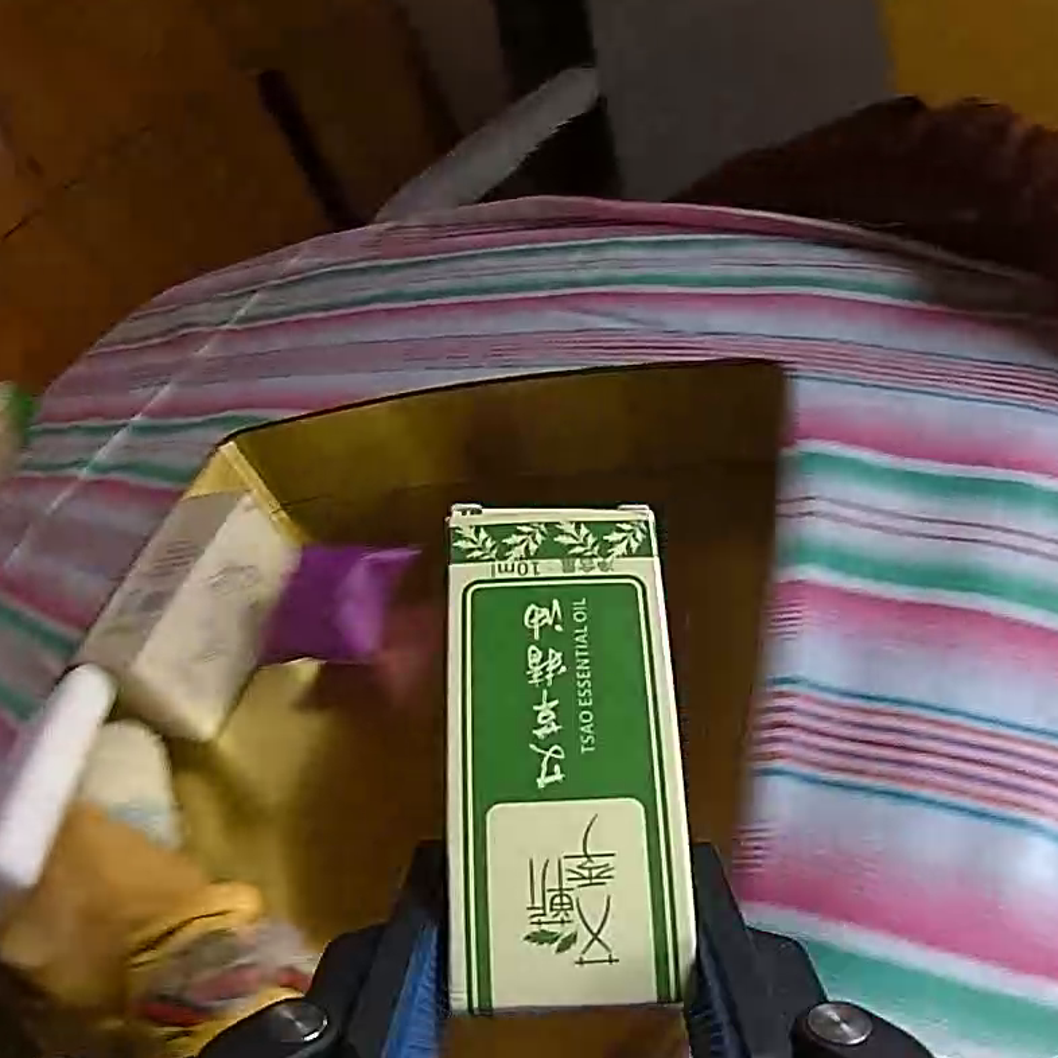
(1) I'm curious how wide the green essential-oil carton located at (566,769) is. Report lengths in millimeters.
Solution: Approximately 31 mm
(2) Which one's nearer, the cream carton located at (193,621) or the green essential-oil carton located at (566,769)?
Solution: The green essential-oil carton
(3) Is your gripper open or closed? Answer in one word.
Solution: Open
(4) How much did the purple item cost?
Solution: I can't tell from the photo.
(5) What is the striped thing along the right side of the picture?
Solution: A striped cloth
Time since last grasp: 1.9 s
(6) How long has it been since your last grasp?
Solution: 1.9 seconds
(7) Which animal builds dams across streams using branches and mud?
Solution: Beavers build dams across streams using branches and mud.
